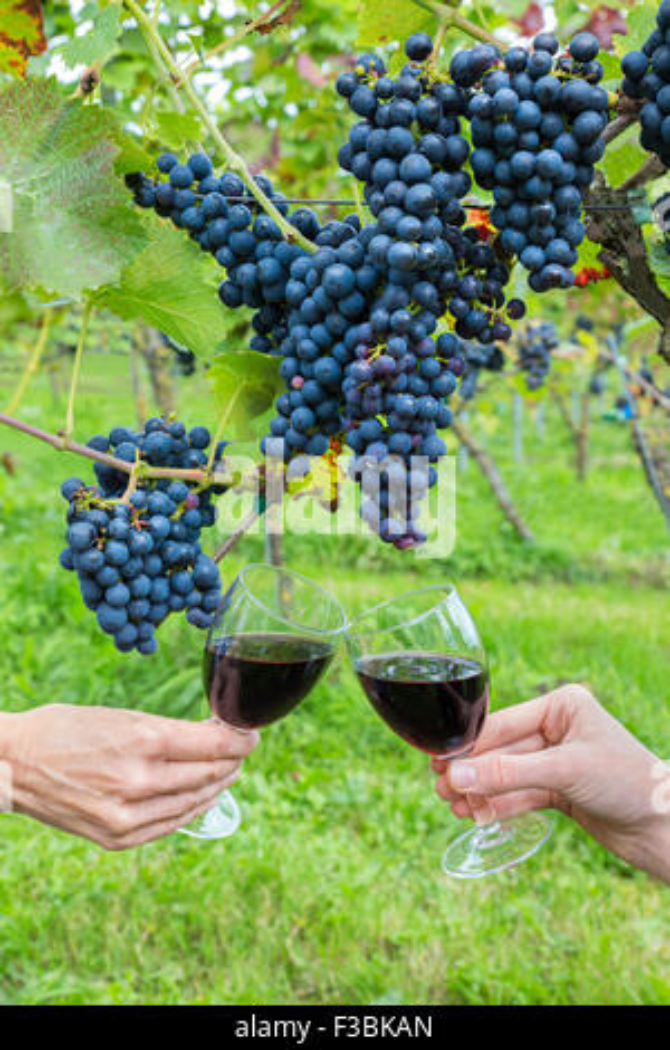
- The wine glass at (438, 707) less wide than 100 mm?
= Yes
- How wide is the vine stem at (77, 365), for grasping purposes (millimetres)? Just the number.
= 3
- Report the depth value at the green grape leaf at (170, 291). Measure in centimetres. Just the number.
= 95.7
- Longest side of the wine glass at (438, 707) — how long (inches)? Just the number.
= 8.2
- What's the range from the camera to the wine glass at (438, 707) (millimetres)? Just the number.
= 1030
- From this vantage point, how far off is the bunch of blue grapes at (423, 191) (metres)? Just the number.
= 0.774
